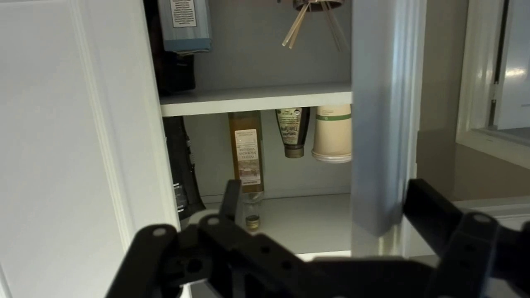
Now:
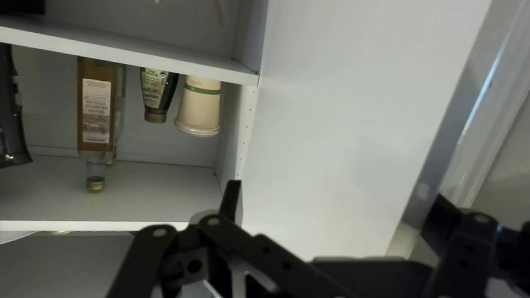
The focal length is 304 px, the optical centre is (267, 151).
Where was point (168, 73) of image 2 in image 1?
[301, 109]
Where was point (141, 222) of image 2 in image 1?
[301, 254]
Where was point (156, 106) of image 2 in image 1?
[295, 142]
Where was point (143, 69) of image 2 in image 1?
[278, 111]
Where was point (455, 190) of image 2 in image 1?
out of view
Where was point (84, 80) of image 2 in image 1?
[236, 132]
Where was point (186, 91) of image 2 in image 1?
[319, 122]
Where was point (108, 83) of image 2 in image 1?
[254, 130]
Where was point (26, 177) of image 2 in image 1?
hidden
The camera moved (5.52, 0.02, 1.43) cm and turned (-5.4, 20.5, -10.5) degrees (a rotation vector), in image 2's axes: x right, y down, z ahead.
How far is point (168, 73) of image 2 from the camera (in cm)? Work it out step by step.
Same point in image 1: (301, 109)
Lens distortion: small
Corrected for the turn = (301, 109) rotated by (5.4, -20.5, 10.5) degrees = (201, 75)
Shift in x = 201 - 168 = 33 px
Pixels from centre = 201 - 267 = -66 px
Depth = (focal length * move right - pixels from centre * move ahead) / shift = (304 * 5.52 - (-66) * 1.43) / 33 = (1678.08 - (-94.38)) / 33 = 1772.46 / 33 = 53.7 cm
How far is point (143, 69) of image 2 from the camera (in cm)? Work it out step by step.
Same point in image 1: (278, 111)
Lens distortion: small
Corrected for the turn = (278, 111) rotated by (5.4, -20.5, 10.5) degrees = (176, 71)
Shift in x = 176 - 143 = 33 px
Pixels from centre = 176 - 267 = -91 px
Depth = (focal length * move right - pixels from centre * move ahead) / shift = (304 * 5.52 - (-91) * 1.43) / 33 = (1678.08 - (-130.13)) / 33 = 1808.21 / 33 = 54.8 cm
